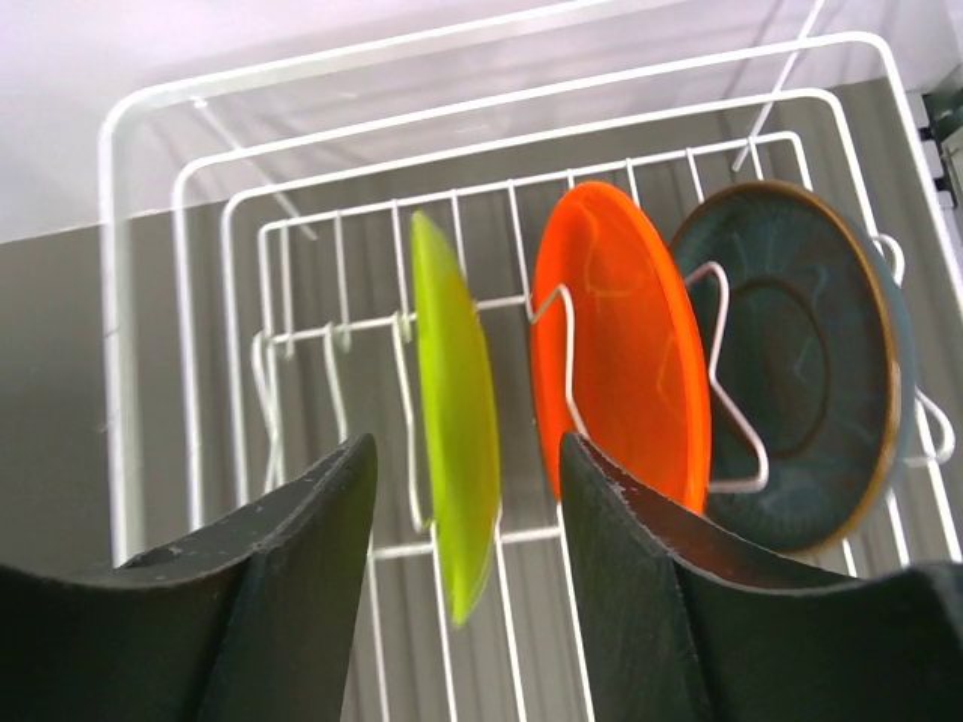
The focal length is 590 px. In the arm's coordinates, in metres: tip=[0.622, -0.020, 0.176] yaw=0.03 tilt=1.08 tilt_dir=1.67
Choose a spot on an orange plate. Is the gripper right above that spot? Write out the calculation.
Orange plate: pixel (623, 262)
Going straight down, the gripper lands at: (480, 453)
Error right in the image ≈ 0.046 m
Error up in the image ≈ 0.063 m
Image right, in the arm's axes = (cos(yaw), sin(yaw)) = (cos(0.03), sin(0.03)) = (1.000, 0.030)
Image up, in the arm's axes = (-sin(yaw), cos(yaw)) = (-0.030, 1.000)
Move = error right × image right + error up × image up = 0.046 × (1.000, 0.030) + 0.063 × (-0.030, 1.000) = (0.044, 0.064) m
New position = tip + move = (0.622, -0.020) + (0.044, 0.064) = (0.666, 0.044) m
Length of the move = √(0.044² + 0.064²) = 0.078 m
Lined up (within 0.02 m)? 0.078 ≥ 0.02, so no
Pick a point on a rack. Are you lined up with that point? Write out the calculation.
Rack: pixel (256, 357)
Going straight down, the gripper lands at: (480, 453)
Error right in the image ≈ -0.129 m
Error up in the image ≈ 0.057 m
Image right, in the arm's axes = (cos(yaw), sin(yaw)) = (cos(0.03), sin(0.03)) = (1.000, 0.030)
Image up, in the arm's axes = (-sin(yaw), cos(yaw)) = (-0.030, 1.000)
Move = error right × image right + error up × image up = -0.129 × (1.000, 0.030) + 0.057 × (-0.030, 1.000) = (-0.131, 0.053) m
New position = tip + move = (0.622, -0.020) + (-0.131, 0.053) = (0.491, 0.033) m
Length of the move = √((-0.131)² + 0.053²) = 0.141 m
Lined up (within 0.02 m)? 0.141 ≥ 0.02, so no
